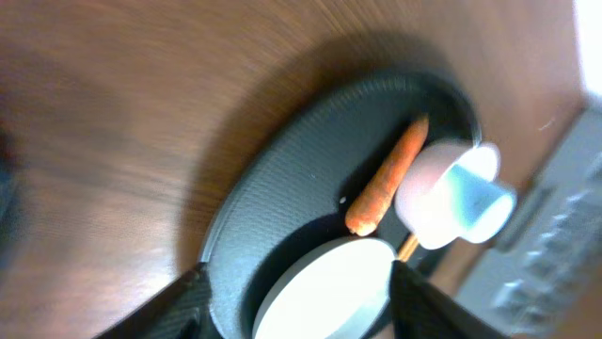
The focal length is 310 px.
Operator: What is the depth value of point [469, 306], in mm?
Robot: I'd say 574 mm.
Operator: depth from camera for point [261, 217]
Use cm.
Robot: Close to 24.8 cm.
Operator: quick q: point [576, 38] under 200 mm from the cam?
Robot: No
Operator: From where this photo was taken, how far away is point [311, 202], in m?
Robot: Looks like 0.273 m.
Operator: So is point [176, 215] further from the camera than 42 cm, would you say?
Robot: No
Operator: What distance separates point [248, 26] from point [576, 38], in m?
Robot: Roughly 0.504 m.
